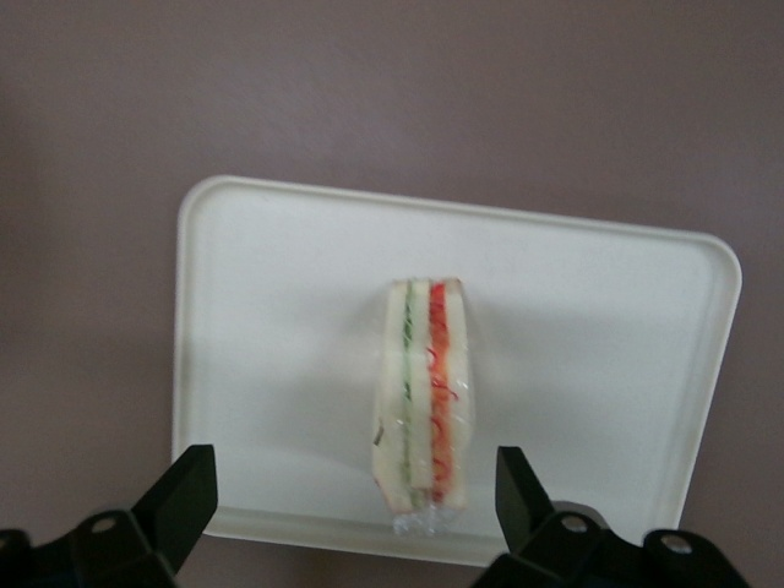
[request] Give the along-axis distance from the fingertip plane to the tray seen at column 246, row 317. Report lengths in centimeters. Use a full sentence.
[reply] Along where the gripper points, the separation between its tips and the tray is 17.6 centimetres.
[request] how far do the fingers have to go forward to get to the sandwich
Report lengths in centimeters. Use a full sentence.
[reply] The fingertips would draw level with the sandwich after a forward move of 10.8 centimetres.
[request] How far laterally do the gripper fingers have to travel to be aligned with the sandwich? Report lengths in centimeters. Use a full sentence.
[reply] The lateral offset of the sandwich from the gripper fingertips is 2.9 centimetres to the right.
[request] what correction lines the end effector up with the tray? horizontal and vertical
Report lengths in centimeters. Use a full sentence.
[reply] The lateral and vertical move bringing the gripper in line with the tray is 9.2 centimetres to the left and 1.1 centimetres up.
